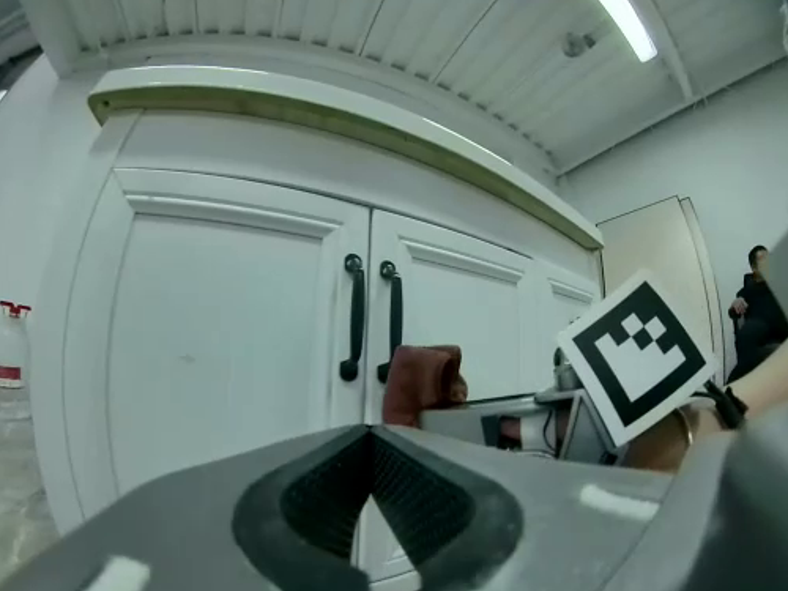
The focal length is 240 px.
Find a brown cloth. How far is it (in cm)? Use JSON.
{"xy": [423, 380], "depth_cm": 17.5}
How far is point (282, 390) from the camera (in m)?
0.201
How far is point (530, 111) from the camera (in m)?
1.704
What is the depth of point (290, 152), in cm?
23.0
